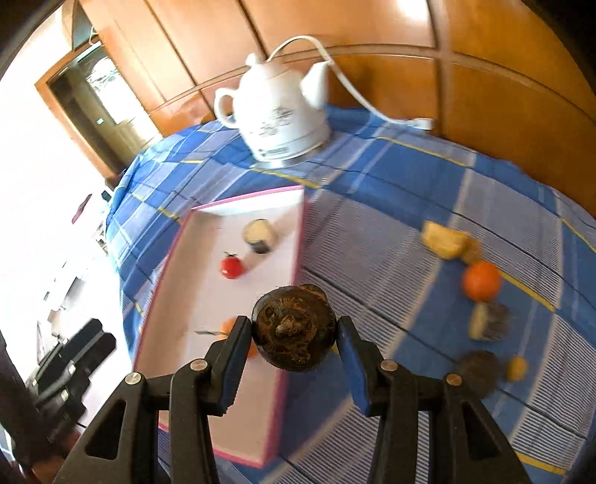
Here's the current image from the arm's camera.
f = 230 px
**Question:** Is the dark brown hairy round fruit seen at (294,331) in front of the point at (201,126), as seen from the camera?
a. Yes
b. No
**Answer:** a. Yes

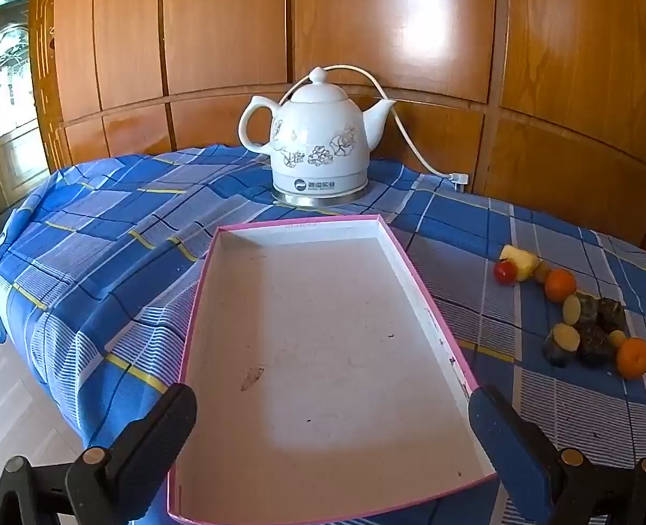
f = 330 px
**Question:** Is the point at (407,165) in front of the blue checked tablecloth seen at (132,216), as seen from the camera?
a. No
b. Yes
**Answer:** a. No

